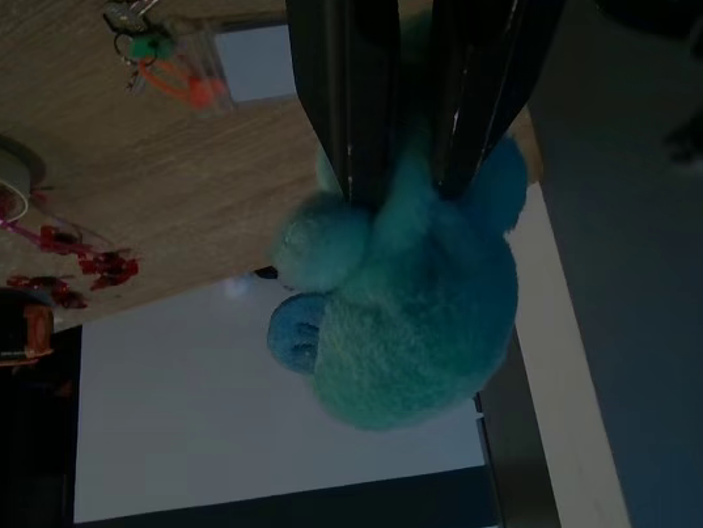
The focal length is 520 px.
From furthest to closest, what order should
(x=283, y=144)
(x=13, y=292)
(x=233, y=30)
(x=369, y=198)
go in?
(x=13, y=292), (x=283, y=144), (x=233, y=30), (x=369, y=198)

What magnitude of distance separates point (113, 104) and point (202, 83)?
56 mm

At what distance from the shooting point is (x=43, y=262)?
0.525 m

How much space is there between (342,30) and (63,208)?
0.429 m

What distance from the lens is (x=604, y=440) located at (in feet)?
1.326

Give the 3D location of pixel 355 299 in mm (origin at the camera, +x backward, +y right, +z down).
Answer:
(-98, 1, 7)

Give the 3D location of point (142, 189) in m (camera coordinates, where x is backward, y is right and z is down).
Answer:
(-0.413, -0.168, -0.060)

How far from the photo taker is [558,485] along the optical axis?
0.496 metres

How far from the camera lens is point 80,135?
337 mm

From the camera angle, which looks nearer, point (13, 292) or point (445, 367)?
point (445, 367)

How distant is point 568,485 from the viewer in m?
0.474

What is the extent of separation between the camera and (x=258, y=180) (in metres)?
0.430

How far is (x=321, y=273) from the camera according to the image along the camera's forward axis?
9.7 centimetres

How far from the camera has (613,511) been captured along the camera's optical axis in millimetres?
398

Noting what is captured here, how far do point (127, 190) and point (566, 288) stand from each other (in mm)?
381

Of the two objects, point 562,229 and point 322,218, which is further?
point 562,229

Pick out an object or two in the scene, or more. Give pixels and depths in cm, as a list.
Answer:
- plush (394,304): 9.4 cm
- white card holder (255,60): 30.2 cm
